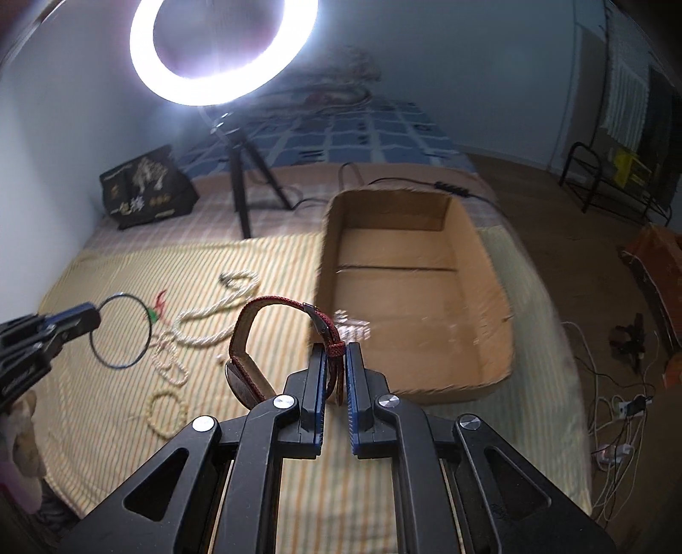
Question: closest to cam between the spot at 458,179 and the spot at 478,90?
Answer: The nearer one is the spot at 458,179.

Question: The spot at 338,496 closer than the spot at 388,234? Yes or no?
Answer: Yes.

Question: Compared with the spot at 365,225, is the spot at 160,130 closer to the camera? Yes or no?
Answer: No.

